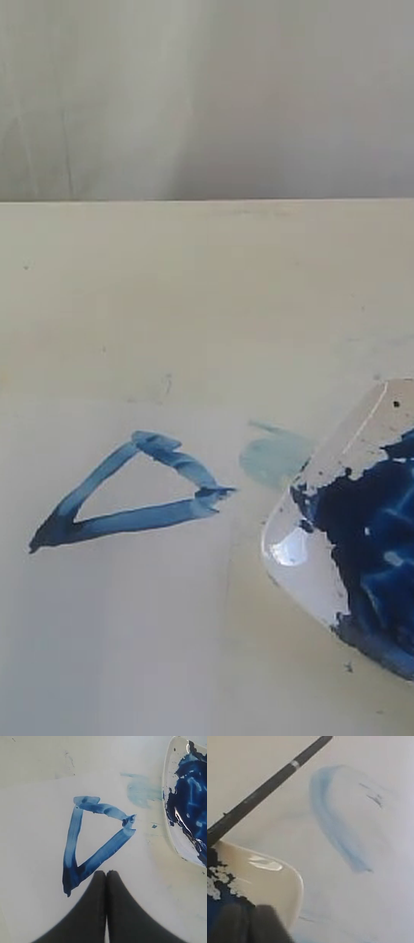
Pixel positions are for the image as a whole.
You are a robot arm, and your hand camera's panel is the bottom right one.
Depth to the brush near (240, 809), please. Report lengths in inches.
Approx. 16.7in.
Distance from camera to the point at (332, 783): does it exceed 40in? True or false?
False.
How far apart, point to point, are the brush near (240, 809) and the point at (409, 835)? Report lengths in inches.
Approx. 5.7in.
The point at (258, 865) or the point at (253, 736), which one's closer?
The point at (258, 865).
So how far away from us is the point at (390, 755) in this picture? Report lengths in inches.
Approx. 20.2in.
Can you tell how far the point at (310, 768) is from the camera? Report lengths in inches.
Approx. 19.3in.
Depth of the point at (230, 861) from the viewer? Report lengths in inches.
Approx. 14.0in.
